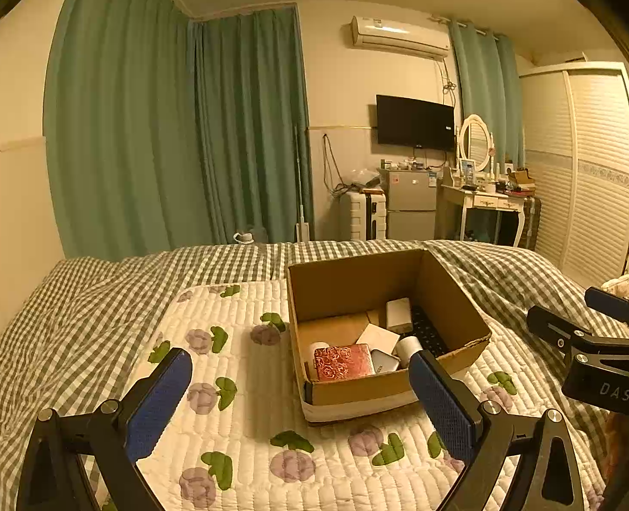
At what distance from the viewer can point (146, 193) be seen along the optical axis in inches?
47.55

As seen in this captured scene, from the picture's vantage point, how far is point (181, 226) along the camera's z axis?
1666 mm

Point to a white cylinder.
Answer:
(408, 349)

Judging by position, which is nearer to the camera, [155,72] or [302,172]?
[155,72]

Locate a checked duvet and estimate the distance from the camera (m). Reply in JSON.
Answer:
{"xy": [95, 304], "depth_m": 0.360}

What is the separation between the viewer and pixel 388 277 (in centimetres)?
40.4

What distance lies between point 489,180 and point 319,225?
1620mm

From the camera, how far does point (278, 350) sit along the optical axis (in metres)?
0.36

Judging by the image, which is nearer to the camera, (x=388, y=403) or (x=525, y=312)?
(x=388, y=403)

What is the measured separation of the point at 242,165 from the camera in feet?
7.02

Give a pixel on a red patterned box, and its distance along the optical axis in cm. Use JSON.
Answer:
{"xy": [343, 362], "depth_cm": 28.1}

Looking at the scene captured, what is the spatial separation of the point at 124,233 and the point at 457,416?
4.571ft

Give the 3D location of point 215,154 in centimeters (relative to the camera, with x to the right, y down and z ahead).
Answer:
(-85.0, -89.1, 206.9)

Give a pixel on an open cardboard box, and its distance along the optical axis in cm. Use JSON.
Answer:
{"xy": [355, 283], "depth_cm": 39.6}

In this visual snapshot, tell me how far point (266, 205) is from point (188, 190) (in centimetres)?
70.1

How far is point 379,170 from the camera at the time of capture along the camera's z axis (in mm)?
1941

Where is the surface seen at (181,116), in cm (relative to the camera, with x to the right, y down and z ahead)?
(-98.8, -108.5, 163.0)

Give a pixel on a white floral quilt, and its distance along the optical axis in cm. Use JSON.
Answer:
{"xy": [245, 411], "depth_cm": 26.3}

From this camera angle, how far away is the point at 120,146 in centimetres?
96.9

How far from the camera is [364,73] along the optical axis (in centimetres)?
184.4

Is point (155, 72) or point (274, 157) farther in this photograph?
point (274, 157)

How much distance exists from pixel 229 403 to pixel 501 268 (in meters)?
0.53
